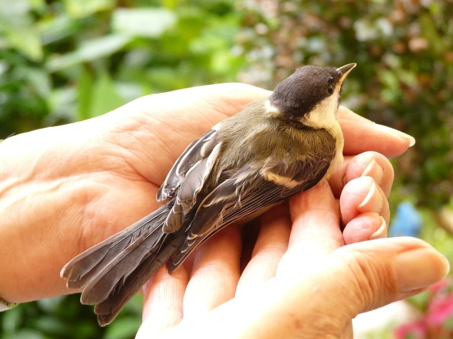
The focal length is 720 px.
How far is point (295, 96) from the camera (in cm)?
25.8
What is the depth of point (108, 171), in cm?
27.8
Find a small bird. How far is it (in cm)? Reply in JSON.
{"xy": [222, 186], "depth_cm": 24.6}
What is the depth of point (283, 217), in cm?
25.9
